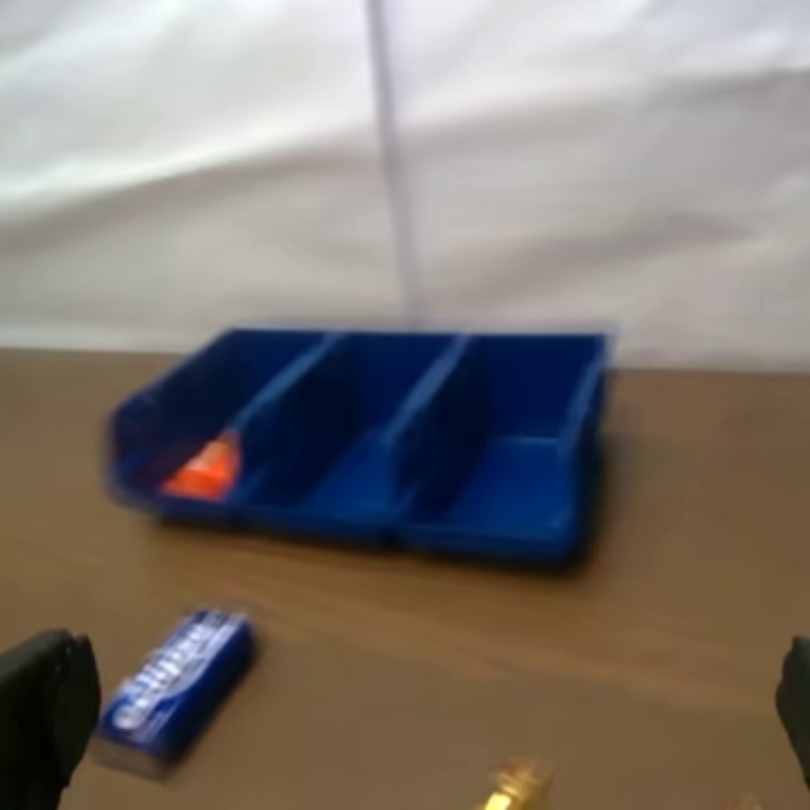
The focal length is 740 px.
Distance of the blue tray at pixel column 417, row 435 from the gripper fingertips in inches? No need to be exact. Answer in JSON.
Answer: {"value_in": 13}
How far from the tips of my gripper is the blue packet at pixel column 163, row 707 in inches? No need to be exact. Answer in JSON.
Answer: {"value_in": 11}
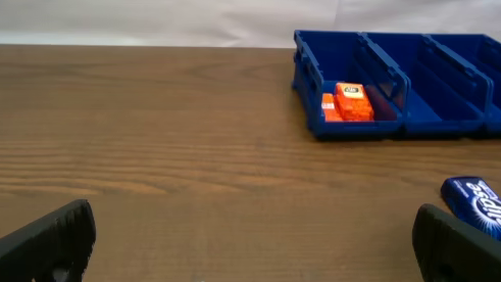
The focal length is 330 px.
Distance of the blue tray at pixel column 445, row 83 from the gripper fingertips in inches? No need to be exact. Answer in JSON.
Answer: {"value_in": 17}
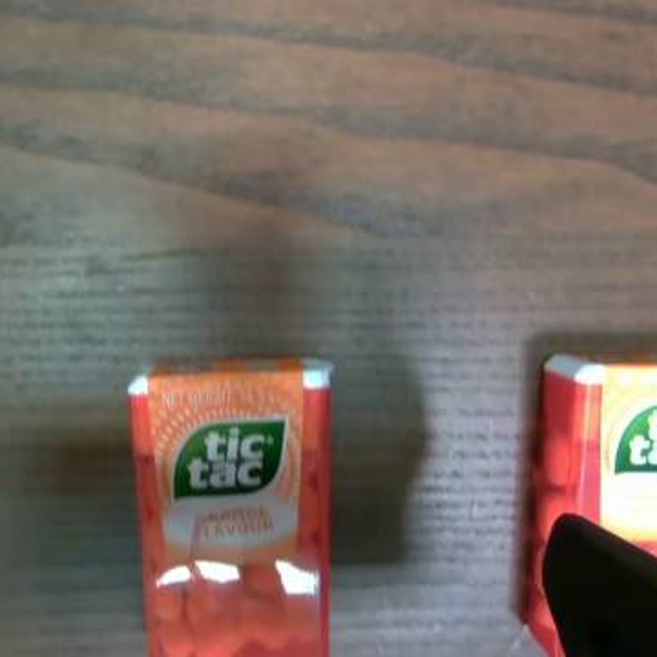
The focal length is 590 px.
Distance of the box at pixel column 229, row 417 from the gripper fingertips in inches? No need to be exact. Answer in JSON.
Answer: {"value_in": 1}
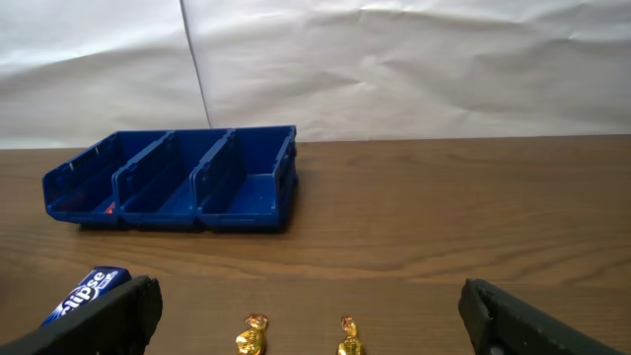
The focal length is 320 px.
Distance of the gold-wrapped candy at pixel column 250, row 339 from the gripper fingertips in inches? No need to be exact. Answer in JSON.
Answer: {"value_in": 8}
